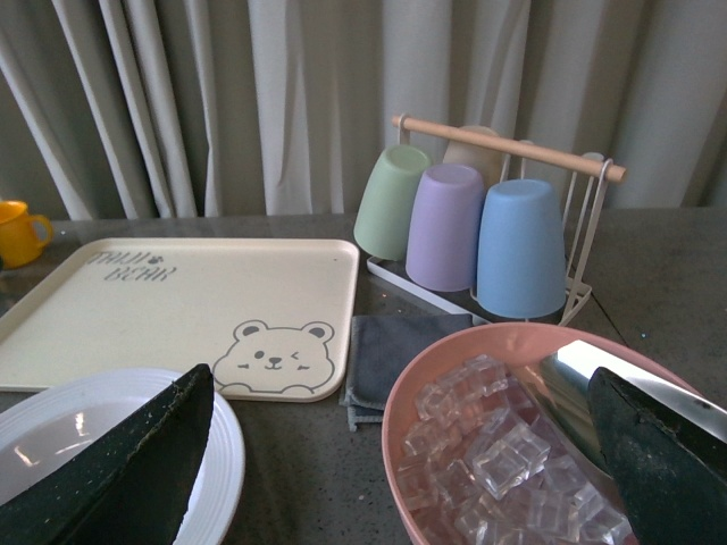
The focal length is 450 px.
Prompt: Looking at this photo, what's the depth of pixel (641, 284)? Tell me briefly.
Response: Depth: 53.0 cm.

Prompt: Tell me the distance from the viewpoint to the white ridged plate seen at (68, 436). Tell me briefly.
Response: Roughly 34.8 cm.

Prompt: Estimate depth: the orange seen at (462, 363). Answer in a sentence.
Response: I can't tell, because I don't see any orange.

